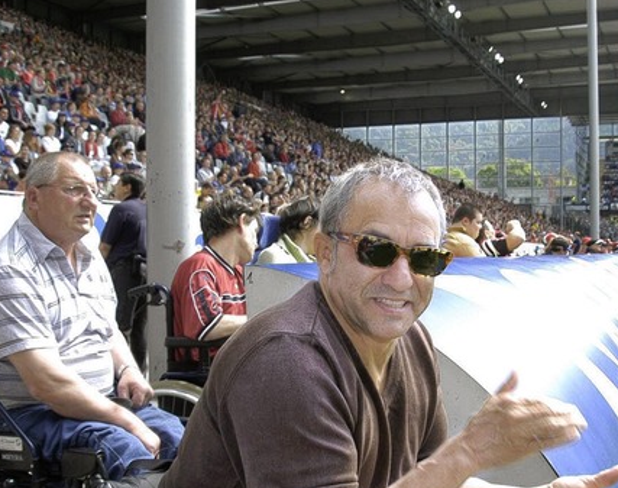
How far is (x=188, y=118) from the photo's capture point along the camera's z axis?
5.84 meters

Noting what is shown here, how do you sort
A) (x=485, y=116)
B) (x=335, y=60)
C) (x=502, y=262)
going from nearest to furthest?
(x=502, y=262), (x=335, y=60), (x=485, y=116)

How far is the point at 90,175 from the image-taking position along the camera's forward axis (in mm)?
3679

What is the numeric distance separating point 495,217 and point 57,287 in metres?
42.5

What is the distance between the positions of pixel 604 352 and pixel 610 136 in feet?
228

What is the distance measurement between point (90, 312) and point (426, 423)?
1806 mm

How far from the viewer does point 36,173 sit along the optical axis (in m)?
3.56

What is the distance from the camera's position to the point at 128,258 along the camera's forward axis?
7.00 meters

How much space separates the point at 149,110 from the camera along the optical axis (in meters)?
5.85

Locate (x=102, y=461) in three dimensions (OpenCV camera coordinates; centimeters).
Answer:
(-65, 68, 288)

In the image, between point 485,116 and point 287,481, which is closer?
point 287,481

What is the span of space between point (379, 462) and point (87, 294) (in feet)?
6.38

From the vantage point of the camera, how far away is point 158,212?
576 cm

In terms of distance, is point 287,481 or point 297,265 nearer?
point 287,481

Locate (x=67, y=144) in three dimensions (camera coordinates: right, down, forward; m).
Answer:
(-4.42, -1.82, 16.95)

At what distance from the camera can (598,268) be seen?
6487 mm

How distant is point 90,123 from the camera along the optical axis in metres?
19.3

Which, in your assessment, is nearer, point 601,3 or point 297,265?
point 297,265

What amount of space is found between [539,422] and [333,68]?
39738 mm

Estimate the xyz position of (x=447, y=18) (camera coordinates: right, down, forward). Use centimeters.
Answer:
(456, -740, 3089)

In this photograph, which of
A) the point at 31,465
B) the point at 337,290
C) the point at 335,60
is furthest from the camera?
the point at 335,60

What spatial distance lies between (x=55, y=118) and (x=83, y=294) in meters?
15.6

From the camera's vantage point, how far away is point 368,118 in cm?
5120
